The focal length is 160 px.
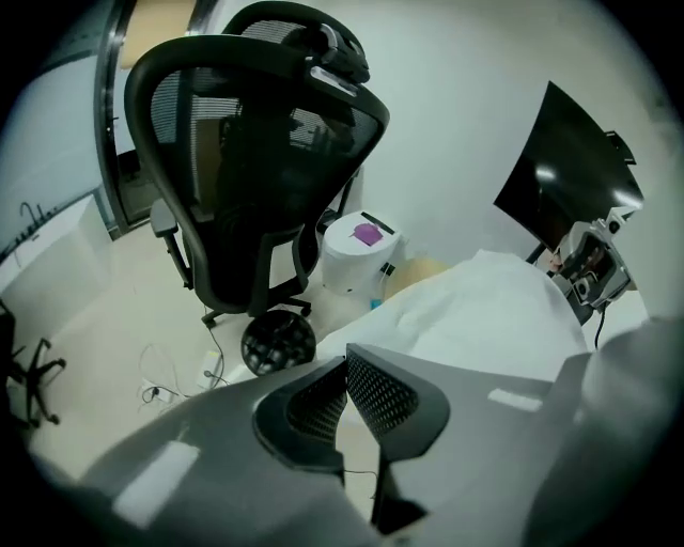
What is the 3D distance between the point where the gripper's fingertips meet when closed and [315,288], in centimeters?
112.2

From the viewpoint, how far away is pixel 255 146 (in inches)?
8.68

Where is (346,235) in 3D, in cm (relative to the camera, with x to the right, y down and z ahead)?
(1.4, -21.0, 97.6)

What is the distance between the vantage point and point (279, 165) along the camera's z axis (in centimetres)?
28.5

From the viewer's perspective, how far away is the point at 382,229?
1.10 m

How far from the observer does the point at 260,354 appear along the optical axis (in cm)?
59.2

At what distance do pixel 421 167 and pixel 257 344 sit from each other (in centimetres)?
145.5

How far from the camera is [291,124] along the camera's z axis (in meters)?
0.22

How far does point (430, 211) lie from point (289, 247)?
3.631 feet

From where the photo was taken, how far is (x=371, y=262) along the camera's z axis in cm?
100.1

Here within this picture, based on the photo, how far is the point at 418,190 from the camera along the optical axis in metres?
1.07

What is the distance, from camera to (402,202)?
1.18 meters

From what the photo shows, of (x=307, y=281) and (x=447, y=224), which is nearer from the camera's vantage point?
(x=307, y=281)

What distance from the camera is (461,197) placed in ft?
3.06

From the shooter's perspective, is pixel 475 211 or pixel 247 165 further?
pixel 475 211

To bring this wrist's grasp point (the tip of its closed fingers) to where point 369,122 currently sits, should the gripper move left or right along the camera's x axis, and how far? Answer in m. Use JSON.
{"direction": "right", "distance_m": 0.048}

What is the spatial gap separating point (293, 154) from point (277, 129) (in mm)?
68

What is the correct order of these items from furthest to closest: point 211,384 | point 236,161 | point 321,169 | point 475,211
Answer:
1. point 475,211
2. point 211,384
3. point 321,169
4. point 236,161

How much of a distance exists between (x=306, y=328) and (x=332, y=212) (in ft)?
3.49

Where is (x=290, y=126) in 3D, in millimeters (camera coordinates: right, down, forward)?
(-96, -253, 221)

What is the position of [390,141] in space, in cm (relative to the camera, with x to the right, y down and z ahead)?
(34.0, -94.9, 98.5)

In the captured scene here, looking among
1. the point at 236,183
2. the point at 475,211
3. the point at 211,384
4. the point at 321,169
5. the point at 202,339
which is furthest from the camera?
the point at 475,211

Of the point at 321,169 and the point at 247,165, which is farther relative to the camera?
the point at 321,169

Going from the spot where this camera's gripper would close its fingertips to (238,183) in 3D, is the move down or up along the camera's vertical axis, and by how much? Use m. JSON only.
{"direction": "up", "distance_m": 0.224}

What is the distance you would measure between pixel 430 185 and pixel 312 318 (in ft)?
4.10

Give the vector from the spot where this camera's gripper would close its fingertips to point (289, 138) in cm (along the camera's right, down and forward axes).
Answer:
(-11.1, -29.8, 13.2)

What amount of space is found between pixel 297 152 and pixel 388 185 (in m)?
1.08
